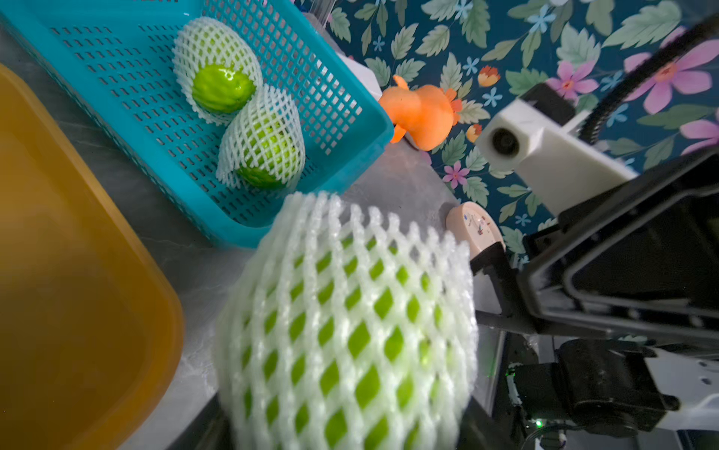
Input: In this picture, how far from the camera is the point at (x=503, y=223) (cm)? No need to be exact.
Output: around 62 cm
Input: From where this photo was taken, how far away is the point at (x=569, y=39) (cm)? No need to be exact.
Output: around 43 cm
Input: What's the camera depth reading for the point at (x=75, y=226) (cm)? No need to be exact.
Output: around 18 cm
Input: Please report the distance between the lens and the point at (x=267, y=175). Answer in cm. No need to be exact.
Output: around 24 cm
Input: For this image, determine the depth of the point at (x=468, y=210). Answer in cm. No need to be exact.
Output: around 49 cm
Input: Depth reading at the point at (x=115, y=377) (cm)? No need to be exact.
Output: around 17 cm
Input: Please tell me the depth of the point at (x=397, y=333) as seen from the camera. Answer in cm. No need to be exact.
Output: around 6 cm
